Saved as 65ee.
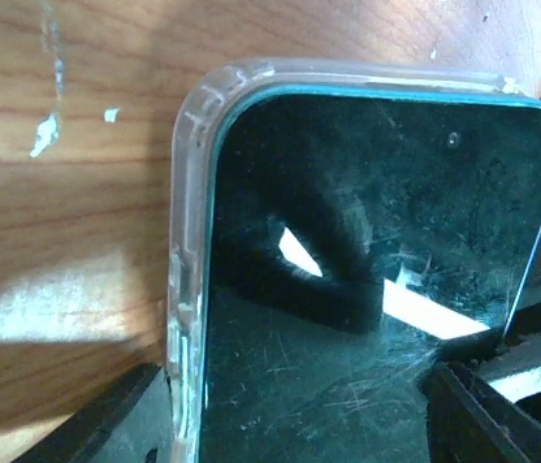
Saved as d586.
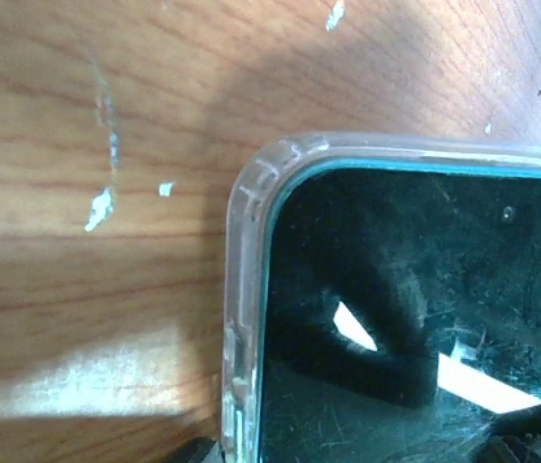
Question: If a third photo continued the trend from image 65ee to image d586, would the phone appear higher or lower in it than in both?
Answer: Lower.

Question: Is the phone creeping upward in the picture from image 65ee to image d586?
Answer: No.

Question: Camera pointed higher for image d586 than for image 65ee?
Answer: Yes.

